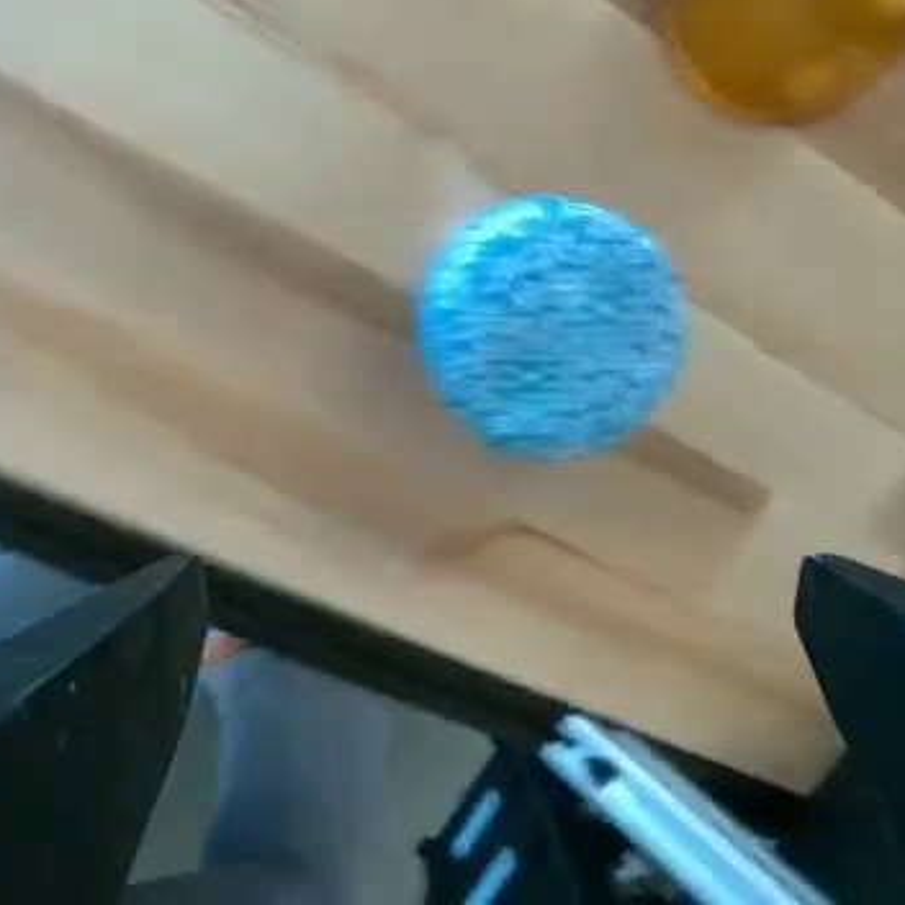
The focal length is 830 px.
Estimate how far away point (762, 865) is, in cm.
25.9
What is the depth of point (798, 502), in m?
0.27
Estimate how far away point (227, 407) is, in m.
0.23
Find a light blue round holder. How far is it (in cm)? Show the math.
Pixel: (551, 325)
Opposite edges: (417, 327), (687, 327)
Span in pixels = 687 - 417 = 270 px
Actual span ≈ 6.3 cm
Distance = focal length × actual span / span in pixels = 830 × 6.3 / 270 = 19.4 cm
